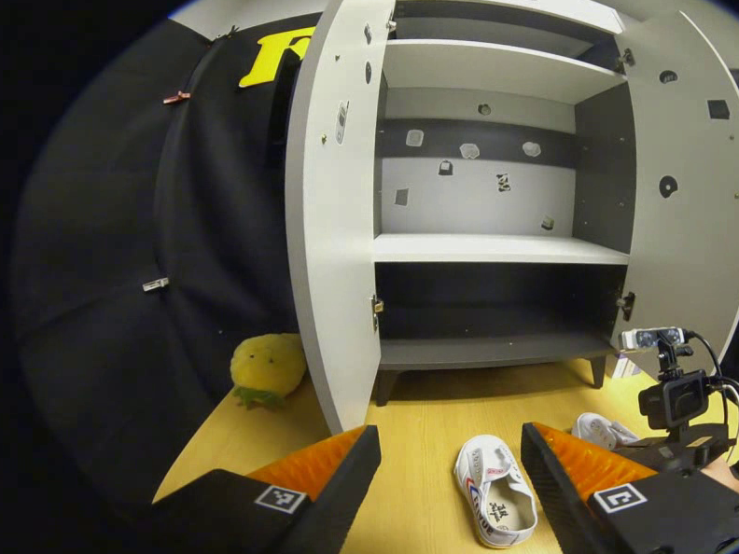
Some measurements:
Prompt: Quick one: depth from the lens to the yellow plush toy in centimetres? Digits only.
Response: 58.3

